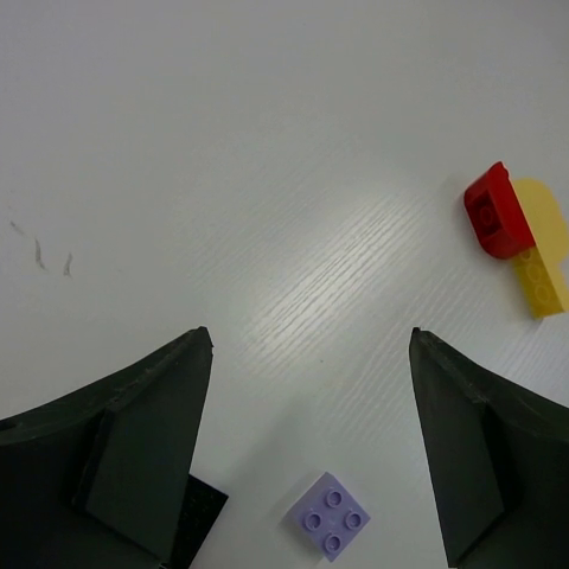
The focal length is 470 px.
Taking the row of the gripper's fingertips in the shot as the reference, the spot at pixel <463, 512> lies below it.
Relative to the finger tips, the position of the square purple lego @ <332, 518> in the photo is lower.
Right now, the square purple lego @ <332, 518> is 14.9 cm from the gripper tips.
